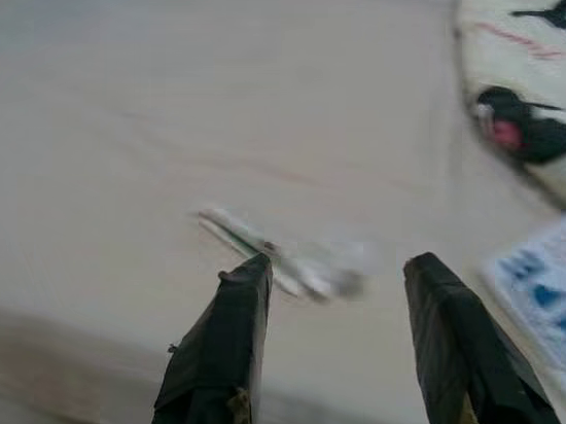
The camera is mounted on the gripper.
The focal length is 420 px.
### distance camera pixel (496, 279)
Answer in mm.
About 383 mm.

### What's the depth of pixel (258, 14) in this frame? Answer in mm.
About 816 mm.

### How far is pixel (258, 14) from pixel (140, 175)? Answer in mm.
About 479 mm.

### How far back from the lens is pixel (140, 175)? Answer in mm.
About 501 mm.

